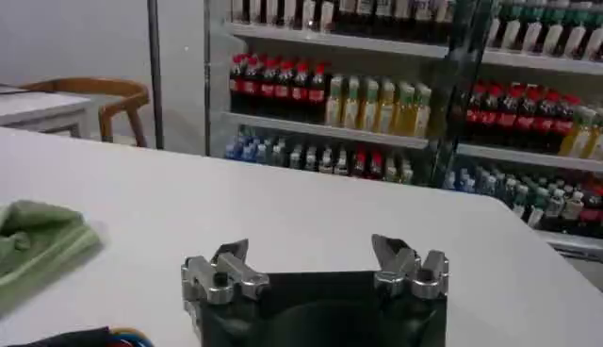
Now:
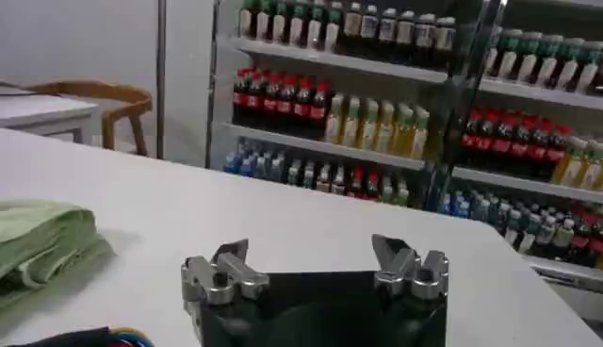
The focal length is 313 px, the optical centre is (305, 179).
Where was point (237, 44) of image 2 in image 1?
[231, 30]
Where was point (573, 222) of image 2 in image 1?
[582, 194]
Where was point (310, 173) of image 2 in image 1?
[312, 158]
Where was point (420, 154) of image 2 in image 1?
[423, 132]
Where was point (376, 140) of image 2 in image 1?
[377, 121]
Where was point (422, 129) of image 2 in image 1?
[424, 107]
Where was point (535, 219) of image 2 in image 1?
[543, 193]
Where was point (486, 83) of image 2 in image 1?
[489, 55]
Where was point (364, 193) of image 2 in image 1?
[367, 175]
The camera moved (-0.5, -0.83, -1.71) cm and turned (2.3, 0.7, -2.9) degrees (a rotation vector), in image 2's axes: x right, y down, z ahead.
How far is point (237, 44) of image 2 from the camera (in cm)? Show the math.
In image 1: (231, 30)
Lens distortion: small
With the camera's turn undone = (231, 30) rotated by (-2.3, -0.7, 2.9) degrees = (236, 41)
Shift in y = 41 − 44 = -3 px, too small to triangulate
Estimated depth ≈ 128.4 cm
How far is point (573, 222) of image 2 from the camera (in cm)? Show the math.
In image 1: (582, 194)
Lens distortion: small
With the camera's turn undone = (582, 194) rotated by (-2.3, -0.7, 2.9) degrees = (575, 220)
Shift in x = 575 − 573 = 2 px, too small to triangulate
Estimated depth ≈ 132.4 cm
